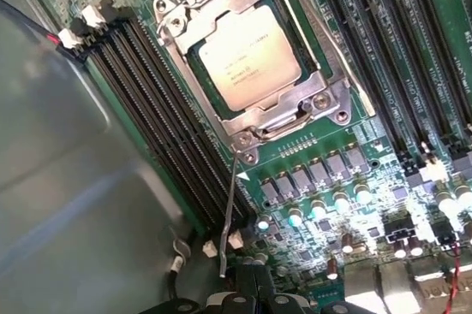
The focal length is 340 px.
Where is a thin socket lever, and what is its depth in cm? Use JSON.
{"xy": [228, 216], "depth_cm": 20.6}
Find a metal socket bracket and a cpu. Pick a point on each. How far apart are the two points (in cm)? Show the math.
Metal socket bracket: at (296, 114), depth ≈ 17.9 cm
Cpu: at (245, 58), depth ≈ 16.9 cm
Difference in the image plane ≈ 3.8 cm
Depth difference = 17.9 − 16.9 = 1.0 cm
Total distance = √(difference in the image plane² + depth difference²) = √(3.8² + 1.0²) = 3.9 cm
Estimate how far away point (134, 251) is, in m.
0.192
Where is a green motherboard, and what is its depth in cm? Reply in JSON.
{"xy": [365, 144], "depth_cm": 17.9}
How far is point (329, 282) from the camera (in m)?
0.226
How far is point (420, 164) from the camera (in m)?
0.168
